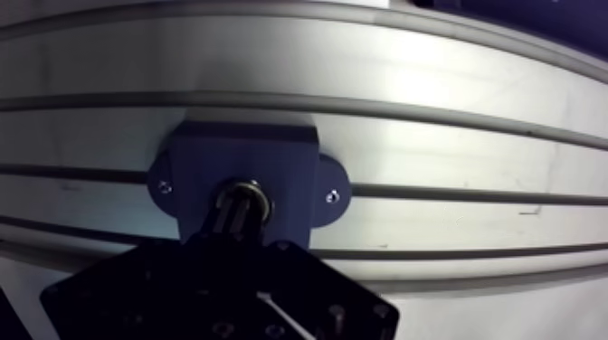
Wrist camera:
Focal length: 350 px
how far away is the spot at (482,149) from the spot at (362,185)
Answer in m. 0.080
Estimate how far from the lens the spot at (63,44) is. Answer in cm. 15.7
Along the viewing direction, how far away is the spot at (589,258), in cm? 24.4
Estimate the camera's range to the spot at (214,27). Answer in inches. 6.3
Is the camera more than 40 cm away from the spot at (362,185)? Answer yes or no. No.
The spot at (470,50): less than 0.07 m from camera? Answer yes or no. No.
